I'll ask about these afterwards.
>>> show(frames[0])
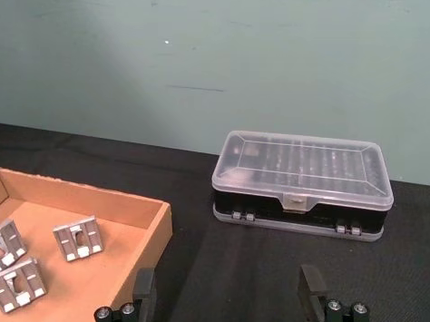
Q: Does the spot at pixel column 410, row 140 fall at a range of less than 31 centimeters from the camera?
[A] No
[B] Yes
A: A
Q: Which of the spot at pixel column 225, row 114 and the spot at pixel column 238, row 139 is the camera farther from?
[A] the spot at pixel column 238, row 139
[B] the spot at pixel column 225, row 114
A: B
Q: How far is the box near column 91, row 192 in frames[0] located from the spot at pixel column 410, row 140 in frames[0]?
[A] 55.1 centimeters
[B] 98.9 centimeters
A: A
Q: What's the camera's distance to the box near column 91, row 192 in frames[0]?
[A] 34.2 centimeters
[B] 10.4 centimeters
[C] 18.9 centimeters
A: A
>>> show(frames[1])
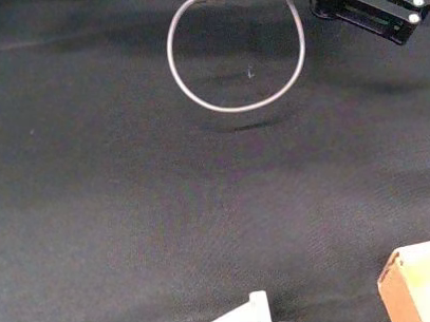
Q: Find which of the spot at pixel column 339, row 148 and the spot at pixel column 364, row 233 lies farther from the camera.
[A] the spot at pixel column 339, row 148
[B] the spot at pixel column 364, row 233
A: A
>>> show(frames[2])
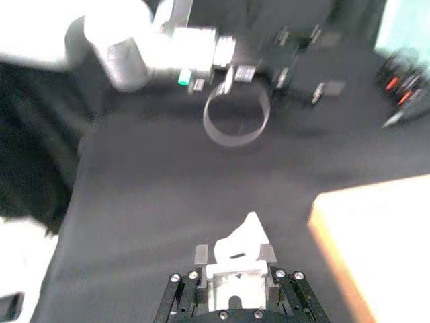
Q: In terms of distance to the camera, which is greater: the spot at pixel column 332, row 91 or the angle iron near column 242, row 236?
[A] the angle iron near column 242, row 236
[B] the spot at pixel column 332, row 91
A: B
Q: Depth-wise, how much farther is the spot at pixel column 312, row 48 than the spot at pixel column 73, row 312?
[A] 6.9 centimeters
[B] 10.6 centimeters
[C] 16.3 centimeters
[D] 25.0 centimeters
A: B
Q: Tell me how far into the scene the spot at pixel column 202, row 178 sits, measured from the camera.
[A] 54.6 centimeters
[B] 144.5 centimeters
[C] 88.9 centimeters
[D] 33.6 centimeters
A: D
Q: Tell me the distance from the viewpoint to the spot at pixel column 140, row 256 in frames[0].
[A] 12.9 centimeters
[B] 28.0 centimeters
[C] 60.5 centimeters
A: B
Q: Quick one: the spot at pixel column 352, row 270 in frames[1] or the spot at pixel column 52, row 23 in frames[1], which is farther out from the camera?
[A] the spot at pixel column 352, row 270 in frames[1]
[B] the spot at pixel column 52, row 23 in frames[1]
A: B
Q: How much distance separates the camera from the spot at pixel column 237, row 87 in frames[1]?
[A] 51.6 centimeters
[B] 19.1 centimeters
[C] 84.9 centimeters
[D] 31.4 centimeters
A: D
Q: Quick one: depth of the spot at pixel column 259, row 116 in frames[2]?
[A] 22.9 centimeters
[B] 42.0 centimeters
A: B
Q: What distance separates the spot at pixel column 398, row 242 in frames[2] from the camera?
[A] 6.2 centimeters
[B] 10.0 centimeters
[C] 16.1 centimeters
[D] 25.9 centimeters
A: D
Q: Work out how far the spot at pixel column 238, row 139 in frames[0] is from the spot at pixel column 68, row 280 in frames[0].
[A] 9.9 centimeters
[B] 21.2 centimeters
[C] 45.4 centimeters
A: B
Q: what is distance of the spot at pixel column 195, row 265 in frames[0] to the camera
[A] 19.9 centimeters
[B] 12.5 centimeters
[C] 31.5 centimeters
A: C
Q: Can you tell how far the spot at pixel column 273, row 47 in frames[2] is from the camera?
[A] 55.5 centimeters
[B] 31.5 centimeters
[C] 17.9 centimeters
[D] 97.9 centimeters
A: B
